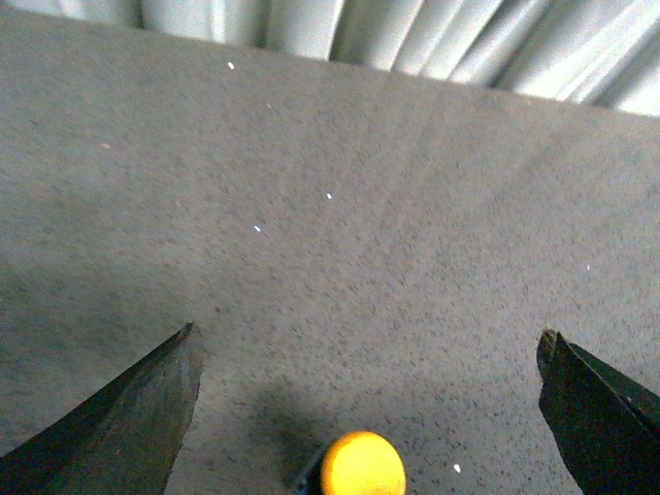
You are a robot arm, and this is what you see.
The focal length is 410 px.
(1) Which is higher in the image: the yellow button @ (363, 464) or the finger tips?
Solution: the finger tips
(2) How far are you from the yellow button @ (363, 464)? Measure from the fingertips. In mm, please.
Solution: 96 mm
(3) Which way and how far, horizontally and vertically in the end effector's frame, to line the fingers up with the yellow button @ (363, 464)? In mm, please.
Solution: right by 5 mm and down by 92 mm
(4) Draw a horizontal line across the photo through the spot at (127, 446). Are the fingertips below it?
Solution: no
